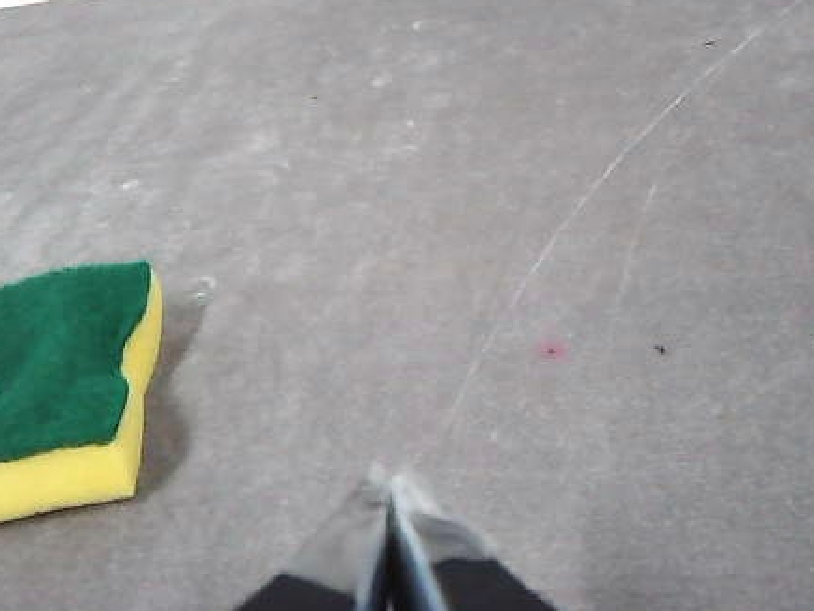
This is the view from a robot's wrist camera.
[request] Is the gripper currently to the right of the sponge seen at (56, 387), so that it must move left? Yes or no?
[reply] Yes.
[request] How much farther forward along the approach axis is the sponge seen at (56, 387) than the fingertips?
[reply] The sponge seen at (56, 387): 15.3 cm.
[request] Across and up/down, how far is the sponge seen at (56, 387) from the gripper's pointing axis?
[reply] It's 11.3 cm to the left and 4.8 cm down.
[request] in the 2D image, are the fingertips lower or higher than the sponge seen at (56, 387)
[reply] In the 2D image, the fingertips appear lower than the sponge seen at (56, 387).
